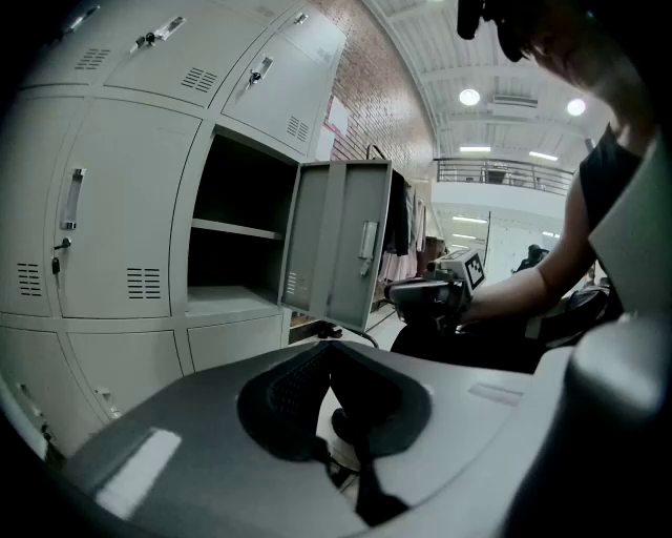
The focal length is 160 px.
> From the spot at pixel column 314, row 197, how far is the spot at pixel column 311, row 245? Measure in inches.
5.2 in
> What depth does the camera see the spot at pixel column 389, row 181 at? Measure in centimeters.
33.6 cm
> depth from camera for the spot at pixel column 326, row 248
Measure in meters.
0.397 m
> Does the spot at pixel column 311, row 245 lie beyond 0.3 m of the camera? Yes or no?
yes
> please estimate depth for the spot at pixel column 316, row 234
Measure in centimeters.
40.6 cm
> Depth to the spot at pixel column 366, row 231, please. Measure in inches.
14.0 in
